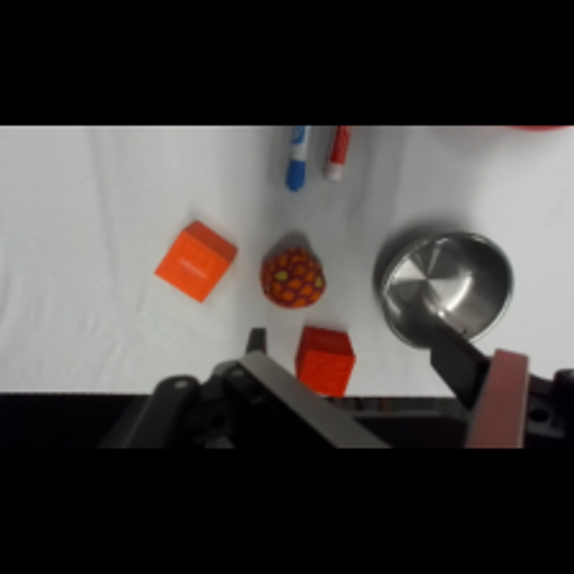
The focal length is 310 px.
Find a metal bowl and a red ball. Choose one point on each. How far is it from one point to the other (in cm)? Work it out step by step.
Metal bowl: pixel (442, 285), depth ≈ 36.6 cm
Red ball: pixel (293, 275), depth ≈ 31.4 cm
Offset in the image plane ≈ 17.6 cm
Depth offset = 36.6 - 31.4 = 5.2 cm
Straight-line distance = sqrt(offset in the image plane^2 + depth offset^2) = sqrt(17.6^2 + 5.2^2) = 18.4 cm
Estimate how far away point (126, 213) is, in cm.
33.5
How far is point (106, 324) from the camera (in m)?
0.383
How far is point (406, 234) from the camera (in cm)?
34.9
